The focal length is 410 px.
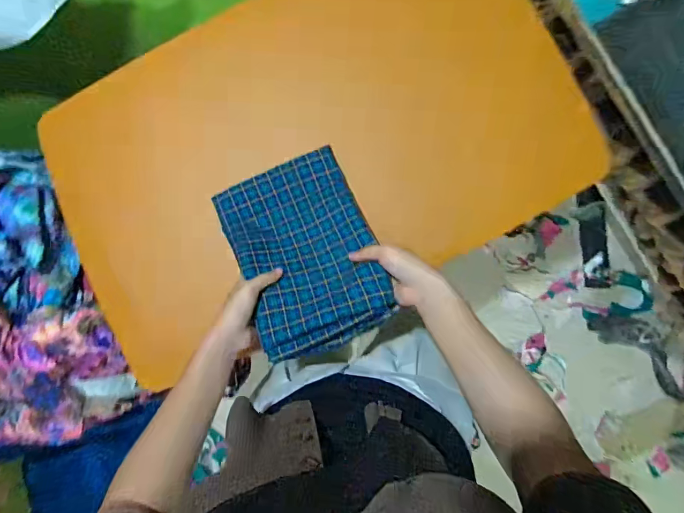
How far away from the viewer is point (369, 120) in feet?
3.10

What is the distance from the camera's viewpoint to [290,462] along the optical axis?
302 mm

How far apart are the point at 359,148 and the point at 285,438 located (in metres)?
0.74

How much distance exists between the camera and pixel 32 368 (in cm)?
60.2

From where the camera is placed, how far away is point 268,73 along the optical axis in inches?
33.43

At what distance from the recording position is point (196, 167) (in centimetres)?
83.1

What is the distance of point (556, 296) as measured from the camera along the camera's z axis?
4.107ft

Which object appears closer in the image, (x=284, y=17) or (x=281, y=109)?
(x=284, y=17)

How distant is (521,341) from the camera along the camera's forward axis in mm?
1257

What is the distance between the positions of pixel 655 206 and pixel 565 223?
1.182 feet

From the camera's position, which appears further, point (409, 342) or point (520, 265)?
point (520, 265)

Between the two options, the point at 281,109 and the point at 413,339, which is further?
the point at 281,109

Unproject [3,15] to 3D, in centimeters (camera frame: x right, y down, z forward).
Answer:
(-59.1, -42.0, 67.3)

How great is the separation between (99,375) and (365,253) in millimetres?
562

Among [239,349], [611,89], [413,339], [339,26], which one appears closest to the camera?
[239,349]

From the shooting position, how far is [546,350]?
125.5 centimetres

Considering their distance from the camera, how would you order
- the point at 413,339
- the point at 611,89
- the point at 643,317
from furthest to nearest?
the point at 643,317, the point at 611,89, the point at 413,339

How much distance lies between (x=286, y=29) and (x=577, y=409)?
125.3cm

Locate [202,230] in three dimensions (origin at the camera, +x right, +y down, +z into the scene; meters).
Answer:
(-0.304, -0.056, 0.875)

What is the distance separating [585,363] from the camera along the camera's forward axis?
4.053 ft

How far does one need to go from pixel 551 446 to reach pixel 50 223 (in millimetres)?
774

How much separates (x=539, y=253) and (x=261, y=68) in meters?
0.92

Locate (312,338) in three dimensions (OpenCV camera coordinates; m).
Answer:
(-0.038, 0.099, 0.495)
